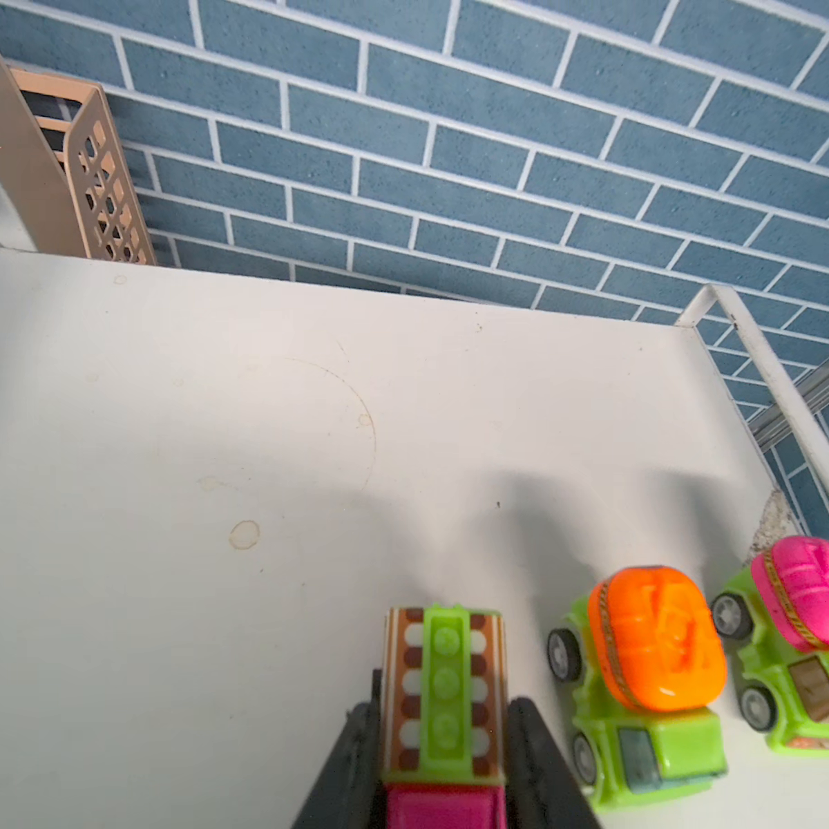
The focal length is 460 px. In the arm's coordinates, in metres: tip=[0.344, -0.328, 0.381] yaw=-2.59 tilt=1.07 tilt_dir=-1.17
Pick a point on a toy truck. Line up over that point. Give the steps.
Toy truck: at (446, 666)
Going straight down, the gripper lands at: (443, 707)
Gap right in the image ~ -0.005 m
Gap up in the image ~ 0.003 m
Image right, in the arm's axes = (cos(yaw), sin(yaw)) = (cos(-2.59), sin(-2.59)) = (-0.852, -0.524)
Image up, in the arm's axes = (-sin(yaw), cos(yaw)) = (0.524, -0.852)
Move = gap right * image right + gap up * image up = -0.005 * (-0.852, -0.524) + 0.003 * (0.524, -0.852) = (0.006, 0.000) m
Target = tip + move = (0.344, -0.328) + (0.006, 0.000) = (0.350, -0.328) m
Length of the move = sqrt(0.006**2 + 0.000**2) = 0.006 m
Lined up to begin with (within 0.02 m)? 0.006 < 0.02, so yes
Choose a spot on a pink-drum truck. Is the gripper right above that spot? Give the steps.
Pink-drum truck: at (819, 602)
Going straight down, the gripper lands at: (443, 707)
Gap right in the image ~ 0.102 m
Gap up in the image ~ 0.024 m
Image right, in the arm's axes = (cos(yaw), sin(yaw)) = (cos(-2.59), sin(-2.59)) = (-0.852, -0.524)
Image up, in the arm's axes = (-sin(yaw), cos(yaw)) = (0.524, -0.852)
Move = gap right * image right + gap up * image up = 0.102 * (-0.852, -0.524) + 0.024 * (0.524, -0.852) = (-0.074, -0.074) m
Target = tip + move = (0.344, -0.328) + (-0.074, -0.074) = (0.270, -0.402) m
Length of the move = sqrt((-0.074)**2 + (-0.074)**2) = 0.105 m
Lined up (within 0.02 m)? 0.105 >= 0.02, so no
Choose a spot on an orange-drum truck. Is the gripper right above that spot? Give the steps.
Orange-drum truck: at (653, 640)
Going straight down, the gripper lands at: (443, 707)
Gap right in the image ~ 0.045 m
Gap up in the image ~ 0.012 m
Image right, in the arm's axes = (cos(yaw), sin(yaw)) = (cos(-2.59), sin(-2.59)) = (-0.852, -0.524)
Image up, in the arm's axes = (-sin(yaw), cos(yaw)) = (0.524, -0.852)
Move = gap right * image right + gap up * image up = 0.045 * (-0.852, -0.524) + 0.012 * (0.524, -0.852) = (-0.032, -0.034) m
Target = tip + move = (0.344, -0.328) + (-0.032, -0.034) = (0.312, -0.362) m
Length of the move = sqrt((-0.032)**2 + (-0.034)**2) = 0.047 m
Lined up (within 0.02 m)? 0.047 >= 0.02, so no
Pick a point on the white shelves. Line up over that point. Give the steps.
White shelves: at (153, 502)
Going straight down, the gripper lands at: (443, 707)
Gap right in the image ~ -0.076 m
Gap up in the image ~ 0.049 m
Image right, in the arm's axes = (cos(yaw), sin(yaw)) = (cos(-2.59), sin(-2.59)) = (-0.852, -0.524)
Image up, in the arm's axes = (-sin(yaw), cos(yaw)) = (0.524, -0.852)
Move = gap right * image right + gap up * image up = -0.076 * (-0.852, -0.524) + 0.049 * (0.524, -0.852) = (0.090, -0.002) m
Target = tip + move = (0.344, -0.328) + (0.090, -0.002) = (0.434, -0.330) m
Length of the move = sqrt(0.090**2 + (-0.002)**2) = 0.090 m
Lined up to begin with (within 0.02 m)? 0.090 >= 0.02, so no
